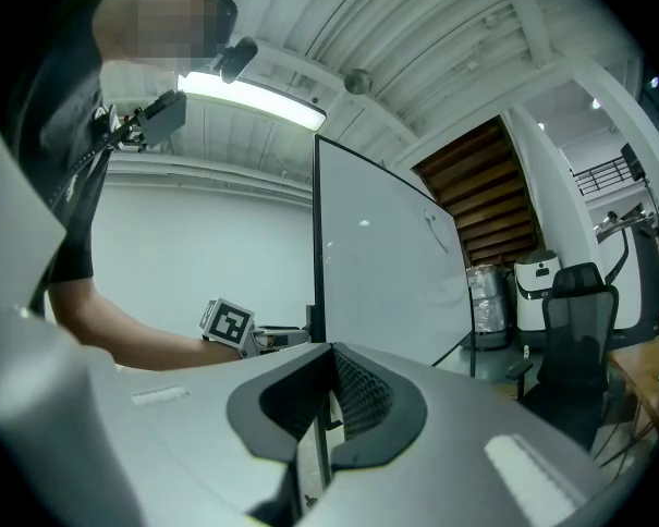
* **depth of the spot at pixel <187, 325>:** 4.4 feet
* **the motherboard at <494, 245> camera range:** not in this picture
* **white panel (x, y):** <387, 269>
